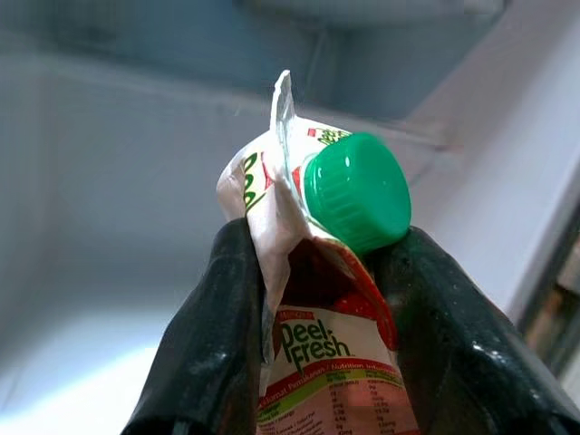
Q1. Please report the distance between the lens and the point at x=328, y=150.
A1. 7.8 cm

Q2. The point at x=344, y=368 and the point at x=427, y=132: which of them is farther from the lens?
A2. the point at x=427, y=132

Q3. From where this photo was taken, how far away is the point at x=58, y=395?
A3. 20.3 cm

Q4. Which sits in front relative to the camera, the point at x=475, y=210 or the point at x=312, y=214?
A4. the point at x=312, y=214

